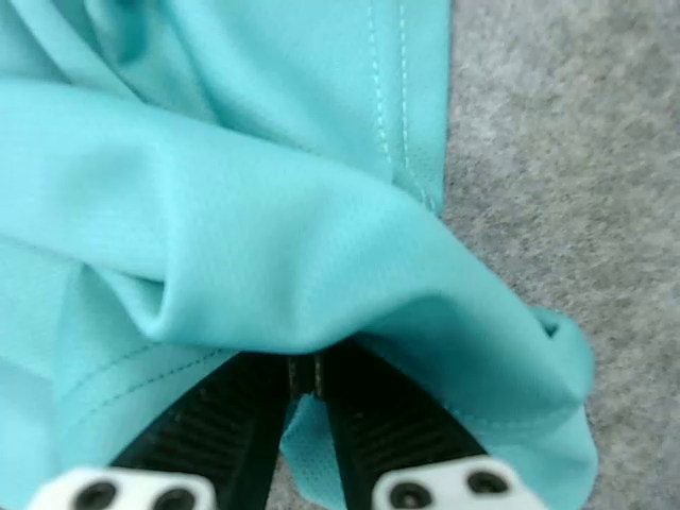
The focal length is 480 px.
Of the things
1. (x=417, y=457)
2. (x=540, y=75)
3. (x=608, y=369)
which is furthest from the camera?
(x=608, y=369)

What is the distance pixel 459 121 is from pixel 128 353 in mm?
94

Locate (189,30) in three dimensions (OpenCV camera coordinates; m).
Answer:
(-0.028, -0.044, 0.097)

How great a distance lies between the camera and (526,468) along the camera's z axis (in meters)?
0.124

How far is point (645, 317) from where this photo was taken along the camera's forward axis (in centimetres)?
12.1

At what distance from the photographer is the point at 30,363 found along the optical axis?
0.402 feet

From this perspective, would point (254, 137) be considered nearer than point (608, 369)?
Yes

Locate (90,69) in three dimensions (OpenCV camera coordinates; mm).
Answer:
(-49, -37, 99)

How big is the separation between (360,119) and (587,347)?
80 millimetres

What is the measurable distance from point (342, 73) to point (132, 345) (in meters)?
0.079

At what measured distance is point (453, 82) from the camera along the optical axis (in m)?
0.102

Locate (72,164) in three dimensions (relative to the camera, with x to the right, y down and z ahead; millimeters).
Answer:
(-50, -17, 95)

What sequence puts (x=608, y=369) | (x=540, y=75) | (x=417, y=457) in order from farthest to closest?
(x=608, y=369) > (x=540, y=75) > (x=417, y=457)

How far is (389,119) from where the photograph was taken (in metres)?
0.101

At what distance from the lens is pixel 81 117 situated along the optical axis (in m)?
0.094

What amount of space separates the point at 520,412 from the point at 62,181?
114 mm

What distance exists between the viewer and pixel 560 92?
0.338 feet

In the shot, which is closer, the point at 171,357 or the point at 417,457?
the point at 417,457

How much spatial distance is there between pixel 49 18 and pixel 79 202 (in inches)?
1.45

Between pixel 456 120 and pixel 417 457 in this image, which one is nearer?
pixel 417 457

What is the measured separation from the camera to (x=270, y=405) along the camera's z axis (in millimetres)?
96

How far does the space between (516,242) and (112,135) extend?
0.296ft

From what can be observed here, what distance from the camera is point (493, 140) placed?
106 mm
